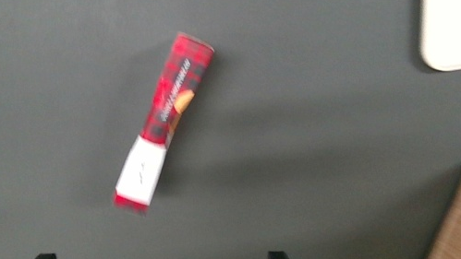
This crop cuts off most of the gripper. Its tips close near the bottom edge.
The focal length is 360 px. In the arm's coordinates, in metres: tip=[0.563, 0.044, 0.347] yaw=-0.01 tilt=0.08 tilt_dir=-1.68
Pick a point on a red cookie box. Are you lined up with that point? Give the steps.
Red cookie box: pixel (165, 134)
Going straight down, the gripper lands at: (176, 130)
Offset right in the image ~ -0.011 m
Offset up in the image ~ 0.000 m
Image right, in the arm's axes = (cos(yaw), sin(yaw)) = (cos(-0.01), sin(-0.01)) = (1.000, -0.010)
Image up, in the arm's axes = (-sin(yaw), cos(yaw)) = (0.010, 1.000)
Move = offset right * image right + offset up * image up = -0.011 * (1.000, -0.010) + 0.000 * (0.010, 1.000) = (-0.011, 0.000) m
Target = tip + move = (0.563, 0.044) + (-0.011, 0.000) = (0.552, 0.044) m
Distance to move = sqrt((-0.011)**2 + 0.000**2) = 0.011 m
Lined up (within 0.02 m)? 0.011 < 0.02, so yes
